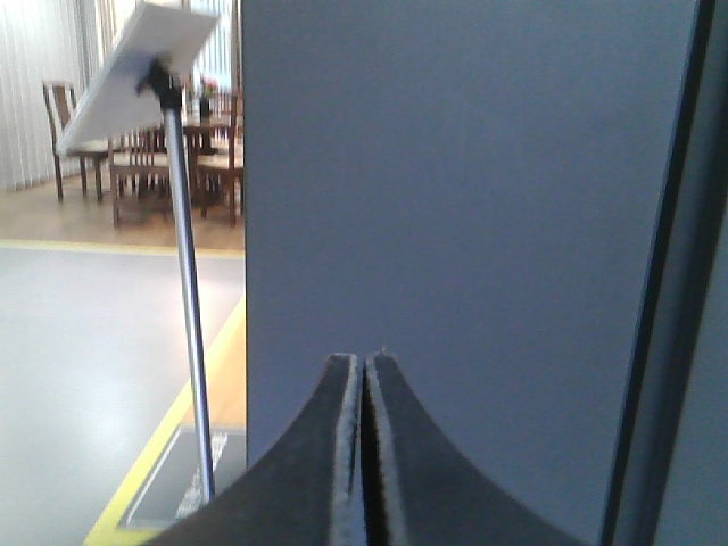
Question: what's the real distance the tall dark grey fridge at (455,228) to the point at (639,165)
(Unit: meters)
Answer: 0.173 m

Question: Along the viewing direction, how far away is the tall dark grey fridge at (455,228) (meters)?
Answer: 0.538 m

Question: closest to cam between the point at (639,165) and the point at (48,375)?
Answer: the point at (639,165)

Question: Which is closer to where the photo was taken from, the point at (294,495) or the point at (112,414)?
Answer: the point at (294,495)

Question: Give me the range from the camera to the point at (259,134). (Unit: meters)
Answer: 0.506 m

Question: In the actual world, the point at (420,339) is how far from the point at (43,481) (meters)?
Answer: 1.453 m

